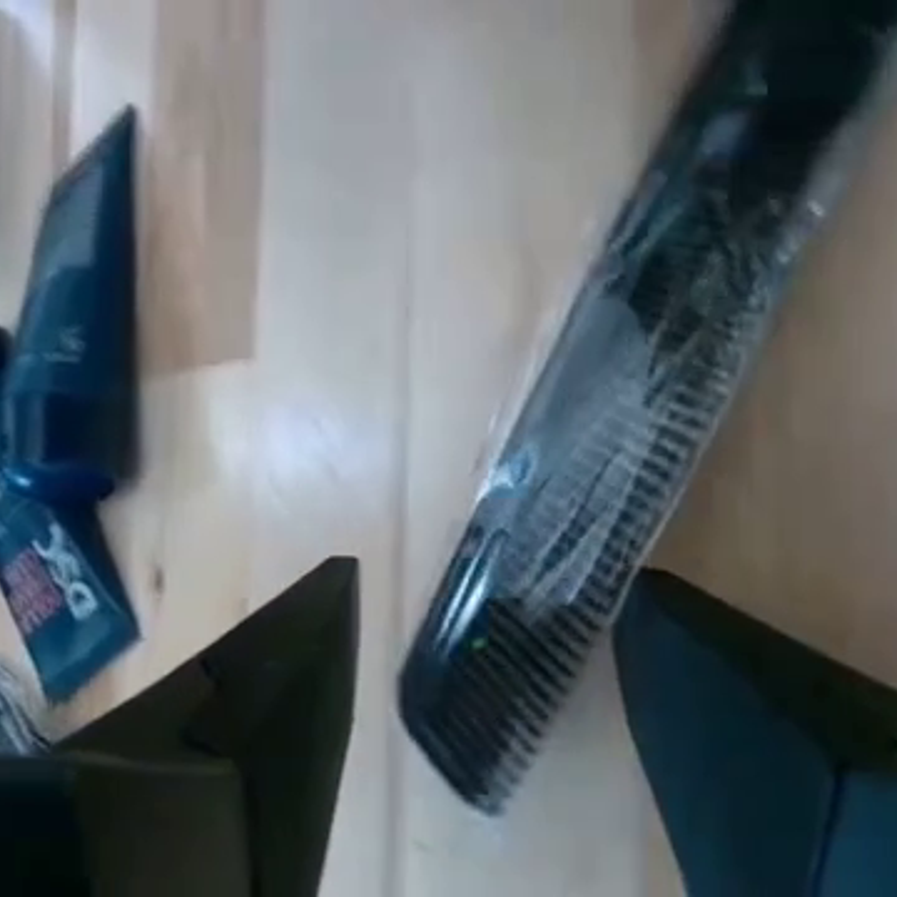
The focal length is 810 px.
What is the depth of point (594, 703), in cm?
11.8
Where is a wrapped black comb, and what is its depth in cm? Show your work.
Pixel: (634, 424)
Edges: (558, 333), (722, 418)
Size in pixels = √((722 − 558)² + (418 − 333)²) = 185 px
True size ≈ 2.5 cm
Distance from the camera = focal length × true size ÷ size in pixels = 810 × 2.5 ÷ 185 = 10.9 cm
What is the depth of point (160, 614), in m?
0.19
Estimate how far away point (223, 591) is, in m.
0.18
